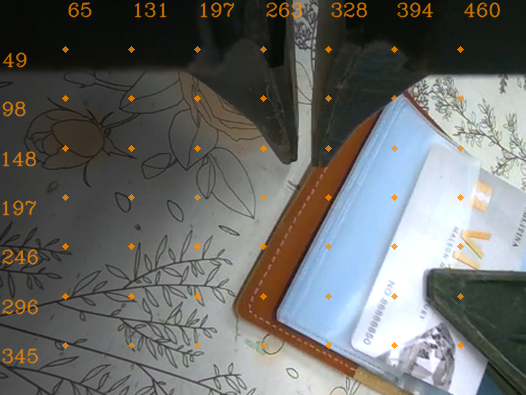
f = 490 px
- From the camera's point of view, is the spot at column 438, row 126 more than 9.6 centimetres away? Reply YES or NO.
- YES
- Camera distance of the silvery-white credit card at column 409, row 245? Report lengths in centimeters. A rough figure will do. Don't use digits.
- Eighteen centimetres
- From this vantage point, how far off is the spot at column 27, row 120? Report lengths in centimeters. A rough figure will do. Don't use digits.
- Thirteen centimetres
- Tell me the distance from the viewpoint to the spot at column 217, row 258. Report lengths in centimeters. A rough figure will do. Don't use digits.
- Sixteen centimetres
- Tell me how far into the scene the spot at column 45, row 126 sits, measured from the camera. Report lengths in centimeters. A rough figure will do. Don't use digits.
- Thirteen centimetres
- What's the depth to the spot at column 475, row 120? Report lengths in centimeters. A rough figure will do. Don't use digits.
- Twenty-two centimetres
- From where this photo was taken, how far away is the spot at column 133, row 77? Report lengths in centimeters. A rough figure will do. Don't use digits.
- Fourteen centimetres
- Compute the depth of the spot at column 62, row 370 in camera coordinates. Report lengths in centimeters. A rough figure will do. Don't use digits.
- Thirteen centimetres
